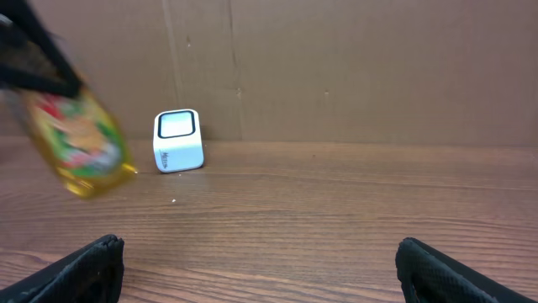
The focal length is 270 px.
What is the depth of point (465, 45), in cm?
49.5
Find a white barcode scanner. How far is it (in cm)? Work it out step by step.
Pixel: (178, 140)
Edge pixels: (153, 144), (201, 137)
Size in the image = sqrt((201 - 153)^2 + (144 - 137)^2) = 49 px
True size: about 8.9 cm
Depth = focal length * true size / size in the image = 270 * 8.9 / 49 = 49.0 cm
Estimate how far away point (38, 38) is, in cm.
18.7
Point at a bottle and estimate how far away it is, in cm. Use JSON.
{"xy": [80, 151], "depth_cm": 22.1}
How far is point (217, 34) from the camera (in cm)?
56.4
